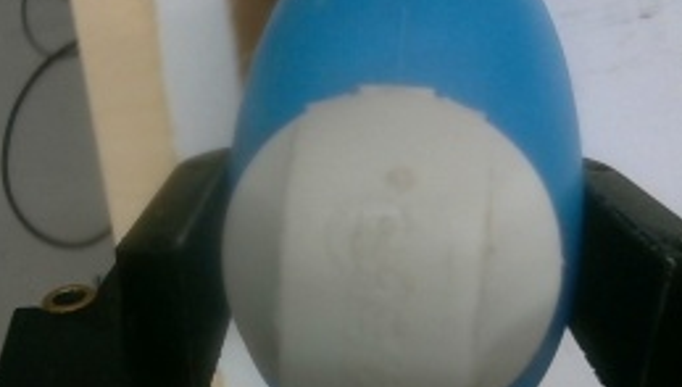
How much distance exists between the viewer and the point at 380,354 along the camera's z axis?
0.202 ft

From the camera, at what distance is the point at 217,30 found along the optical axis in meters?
0.453

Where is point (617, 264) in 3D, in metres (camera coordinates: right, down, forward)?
(0.039, 0.010, 0.081)

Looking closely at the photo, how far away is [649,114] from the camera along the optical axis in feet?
1.326

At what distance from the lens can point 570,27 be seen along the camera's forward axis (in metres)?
0.408

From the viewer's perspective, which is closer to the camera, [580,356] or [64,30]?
[580,356]

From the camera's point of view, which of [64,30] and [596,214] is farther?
[64,30]

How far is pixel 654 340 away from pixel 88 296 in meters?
0.072

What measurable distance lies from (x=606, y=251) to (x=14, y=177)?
141.9 centimetres

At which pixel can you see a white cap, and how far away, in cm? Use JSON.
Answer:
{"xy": [393, 304], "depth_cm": 6.1}

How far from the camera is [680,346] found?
7.5 centimetres

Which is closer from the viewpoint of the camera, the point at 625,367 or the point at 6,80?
the point at 625,367

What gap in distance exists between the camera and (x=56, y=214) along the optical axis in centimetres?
125.9

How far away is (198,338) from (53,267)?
4.441ft

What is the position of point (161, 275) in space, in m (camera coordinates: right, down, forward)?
(-0.023, 0.010, 0.073)

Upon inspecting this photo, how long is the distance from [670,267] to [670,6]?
1.312 ft

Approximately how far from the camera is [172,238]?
73 millimetres

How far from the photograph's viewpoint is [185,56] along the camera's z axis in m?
0.460
